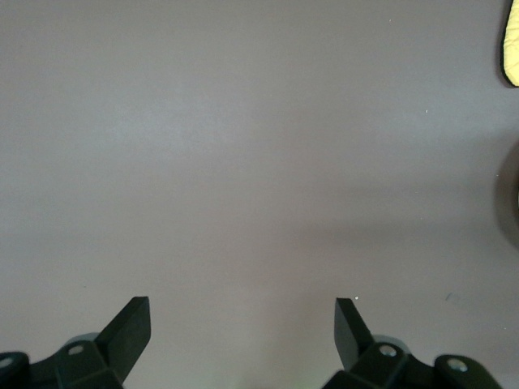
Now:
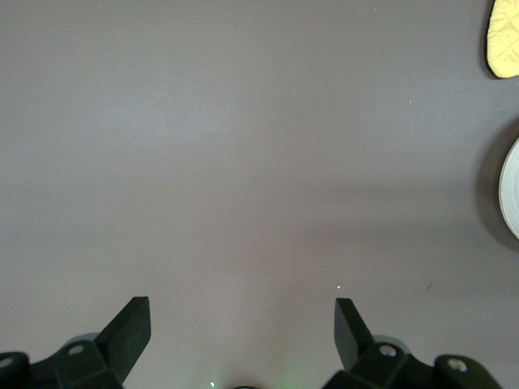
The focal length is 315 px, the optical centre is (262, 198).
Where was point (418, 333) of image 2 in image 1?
[437, 344]
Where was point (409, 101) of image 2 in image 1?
[425, 111]
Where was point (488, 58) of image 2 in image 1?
[505, 67]
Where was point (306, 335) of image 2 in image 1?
[324, 347]
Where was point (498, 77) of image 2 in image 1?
[515, 86]
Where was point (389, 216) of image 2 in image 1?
[407, 226]
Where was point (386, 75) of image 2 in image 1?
[402, 86]
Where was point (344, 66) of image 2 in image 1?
[359, 77]
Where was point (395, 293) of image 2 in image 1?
[414, 304]
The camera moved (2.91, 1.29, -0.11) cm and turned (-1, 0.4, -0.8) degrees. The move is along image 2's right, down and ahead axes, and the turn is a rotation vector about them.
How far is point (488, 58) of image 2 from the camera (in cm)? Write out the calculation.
Same point in image 1: (505, 67)
Lens distortion: small
With the camera's turn undone = (505, 67) rotated by (1, -0.4, 0.8) degrees = (505, 65)
Parallax in x = 505 - 488 = 17 px
Pixels from centre = 505 - 262 = 243 px
Depth = (focal length * move right - pixels from centre * move ahead) / parallax = (315 * 2.91 - 243 * (-0.11)) / 17 = (916.65 - (-26.73)) / 17 = 943.38 / 17 = 55.5 cm
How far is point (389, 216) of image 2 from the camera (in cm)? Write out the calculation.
Same point in image 1: (407, 226)
Lens distortion: small
With the camera's turn undone = (407, 226) rotated by (1, -0.4, 0.8) degrees = (404, 222)
Parallax in x = 404 - 389 = 15 px
Pixels from centre = 404 - 262 = 142 px
Depth = (focal length * move right - pixels from centre * move ahead) / parallax = (315 * 2.91 - 142 * (-0.11)) / 15 = (916.65 - (-15.62)) / 15 = 932.27 / 15 = 62.2 cm
